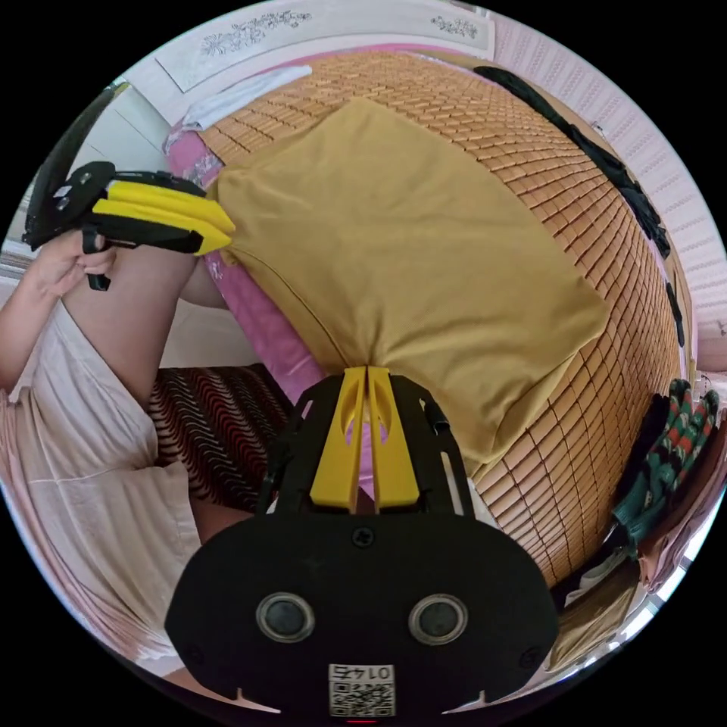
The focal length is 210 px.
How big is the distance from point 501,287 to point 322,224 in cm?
18.2

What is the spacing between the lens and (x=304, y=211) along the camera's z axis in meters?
0.174

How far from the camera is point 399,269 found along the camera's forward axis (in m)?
0.173

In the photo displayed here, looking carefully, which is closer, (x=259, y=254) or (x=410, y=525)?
(x=410, y=525)

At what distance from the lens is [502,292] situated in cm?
16.9

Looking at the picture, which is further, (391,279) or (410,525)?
(391,279)

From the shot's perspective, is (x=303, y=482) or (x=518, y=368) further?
(x=518, y=368)

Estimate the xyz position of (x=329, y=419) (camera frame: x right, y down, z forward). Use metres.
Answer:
(-0.014, 0.021, 0.085)

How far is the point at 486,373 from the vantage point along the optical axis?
0.171m

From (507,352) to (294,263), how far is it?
8.50 inches

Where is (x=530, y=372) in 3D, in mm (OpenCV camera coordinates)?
(161, 2, 166)

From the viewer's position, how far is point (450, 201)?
17.0 cm

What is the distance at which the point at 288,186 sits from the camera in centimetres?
17.1

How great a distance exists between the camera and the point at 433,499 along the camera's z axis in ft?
0.185

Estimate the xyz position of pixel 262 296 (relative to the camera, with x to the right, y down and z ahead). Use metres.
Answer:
(-0.103, -0.075, 0.195)

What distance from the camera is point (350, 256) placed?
17.4 centimetres

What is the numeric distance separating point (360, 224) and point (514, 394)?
21.6 centimetres

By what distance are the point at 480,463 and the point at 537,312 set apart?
16.0 cm

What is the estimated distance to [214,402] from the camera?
1.084 feet

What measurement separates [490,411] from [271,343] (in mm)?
220

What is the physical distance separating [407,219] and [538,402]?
215mm
